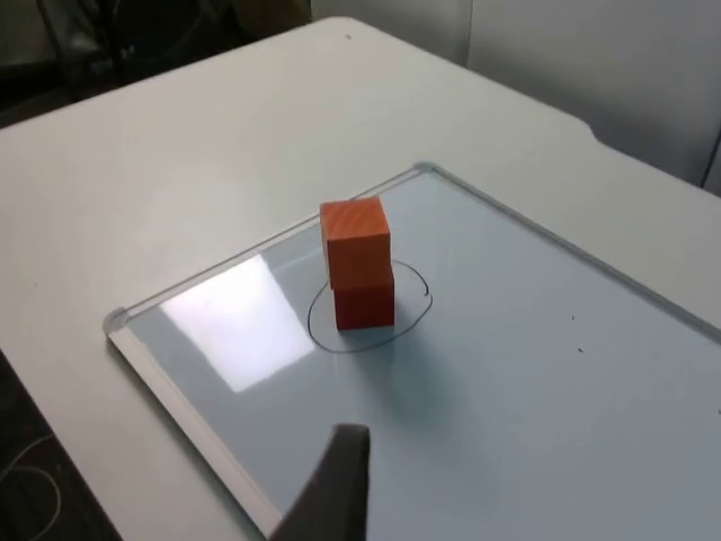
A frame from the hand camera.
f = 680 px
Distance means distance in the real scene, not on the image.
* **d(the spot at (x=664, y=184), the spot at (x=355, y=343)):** 419 mm.
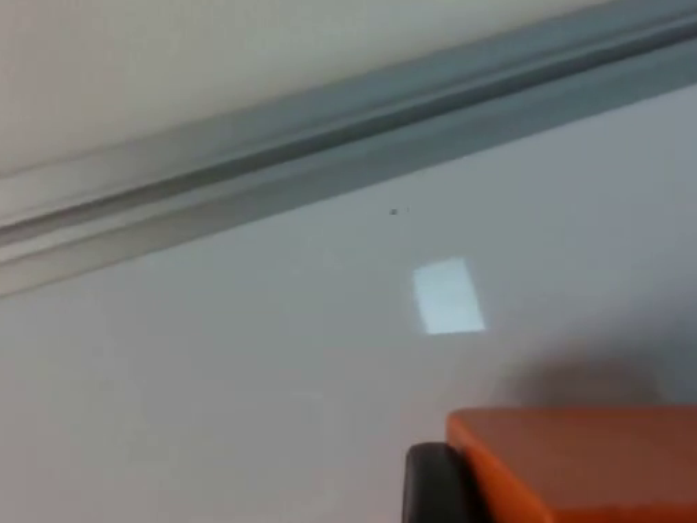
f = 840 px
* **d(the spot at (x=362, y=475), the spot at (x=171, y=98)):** 76 mm.
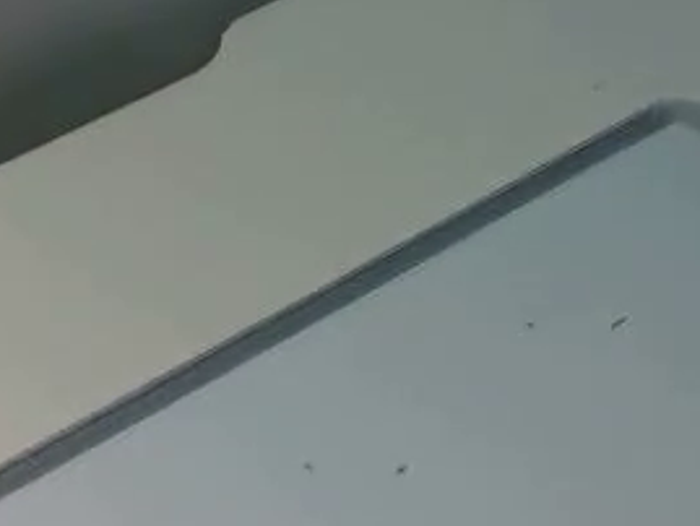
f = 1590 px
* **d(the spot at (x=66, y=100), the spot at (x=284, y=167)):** 171 mm.
